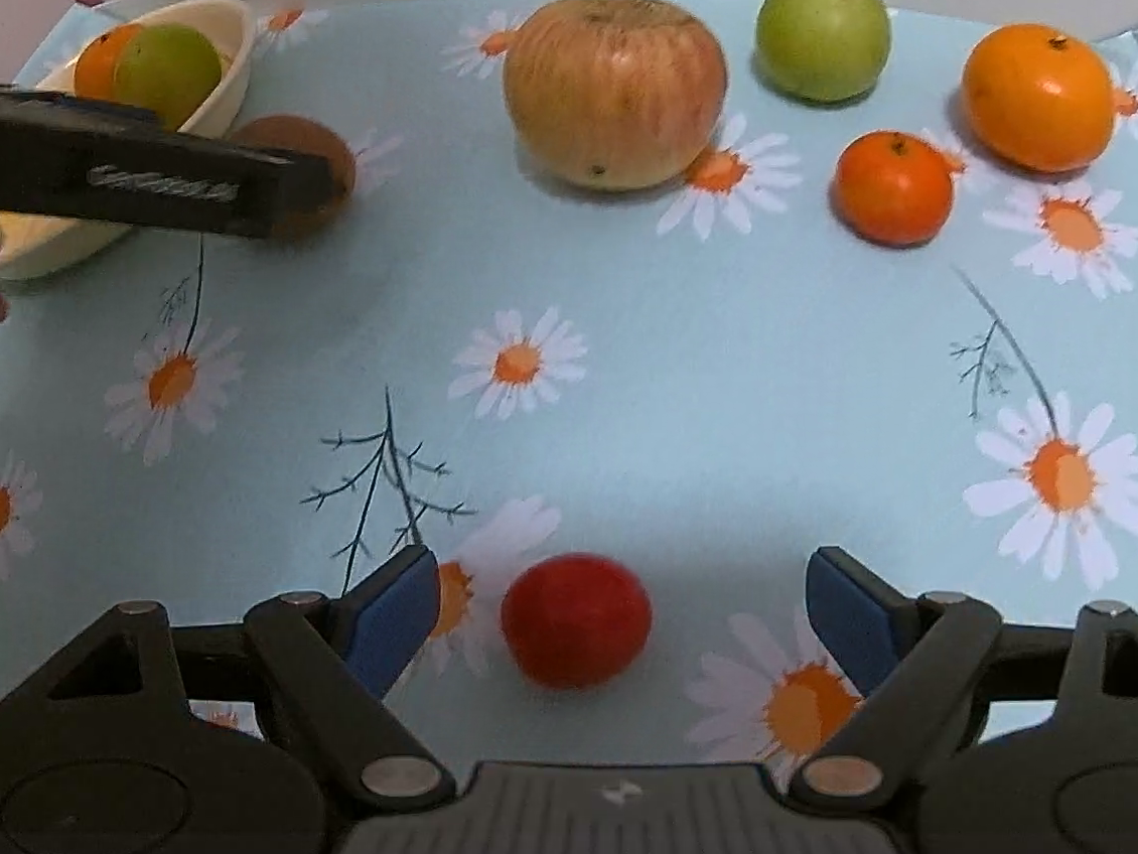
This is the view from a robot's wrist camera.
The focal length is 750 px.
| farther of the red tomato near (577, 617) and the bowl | bowl |
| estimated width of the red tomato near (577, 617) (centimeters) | 3.2 |
